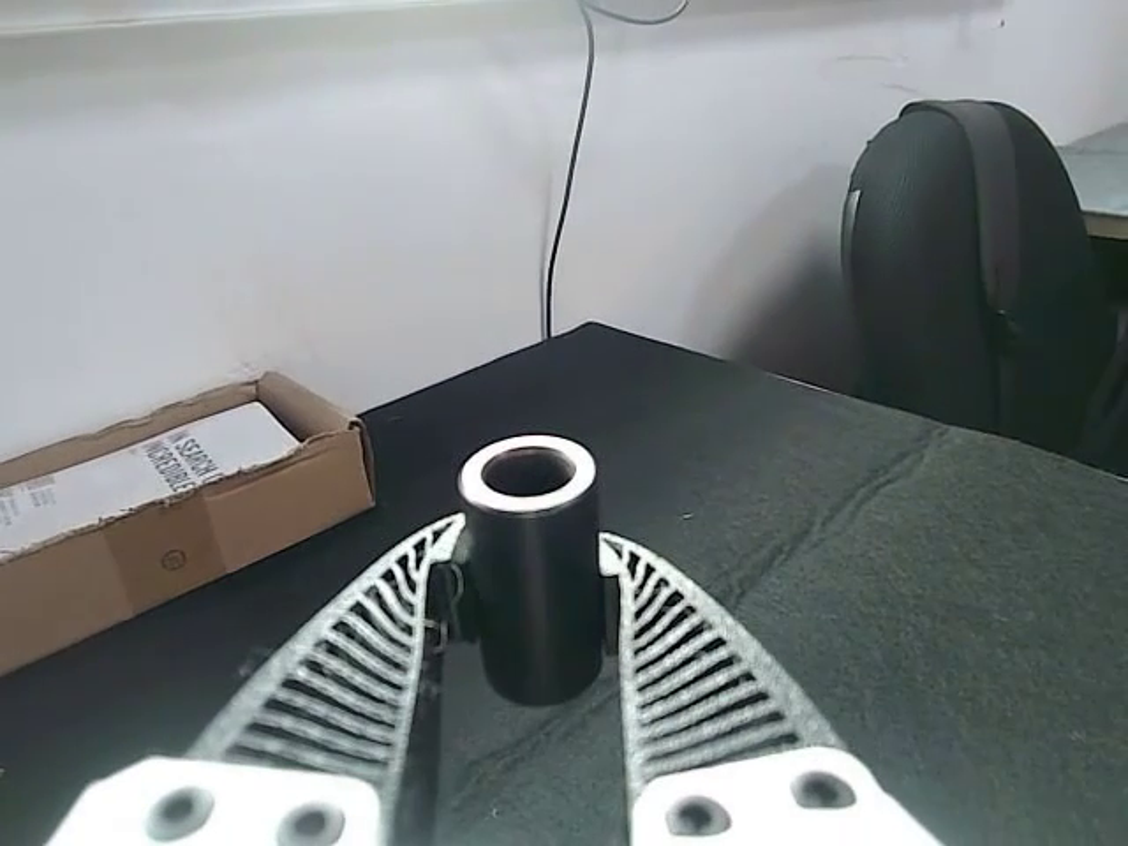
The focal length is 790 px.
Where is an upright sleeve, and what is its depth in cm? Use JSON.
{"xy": [529, 608], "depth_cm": 11.8}
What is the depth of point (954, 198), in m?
0.68
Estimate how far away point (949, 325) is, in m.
0.69
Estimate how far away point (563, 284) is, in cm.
65.2
